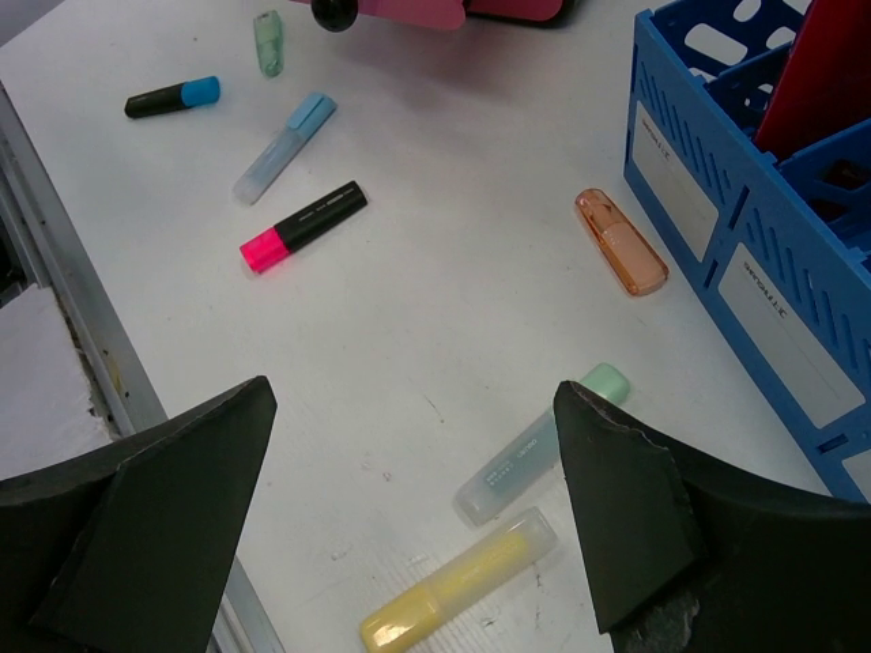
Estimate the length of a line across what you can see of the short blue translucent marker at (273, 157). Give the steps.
Real size ≈ 11.7 cm
Edges: (238, 199), (326, 97)
Size in the image = √((326 − 238)² + (199 − 97)²) = 135 px
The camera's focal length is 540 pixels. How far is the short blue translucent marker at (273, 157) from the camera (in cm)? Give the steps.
Depth = focal length × real size / size in the image = 540 × 11.7 / 135 = 46.8 cm
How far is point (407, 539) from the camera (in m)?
0.31
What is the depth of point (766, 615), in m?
0.06
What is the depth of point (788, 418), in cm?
27.8
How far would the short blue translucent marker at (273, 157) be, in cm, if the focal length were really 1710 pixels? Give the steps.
Depth = focal length × real size / size in the image = 1710 × 11.7 / 135 = 148.2 cm
